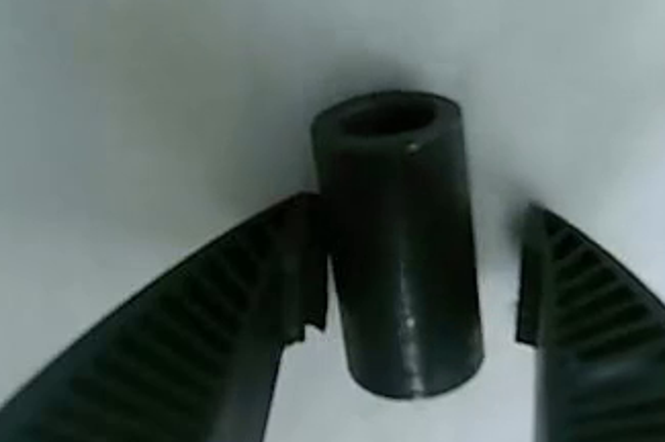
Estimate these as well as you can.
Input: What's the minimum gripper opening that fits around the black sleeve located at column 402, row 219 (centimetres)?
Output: 2.0 centimetres
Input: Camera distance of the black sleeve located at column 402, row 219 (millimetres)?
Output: 122 millimetres
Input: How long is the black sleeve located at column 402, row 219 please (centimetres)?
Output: 4.4 centimetres
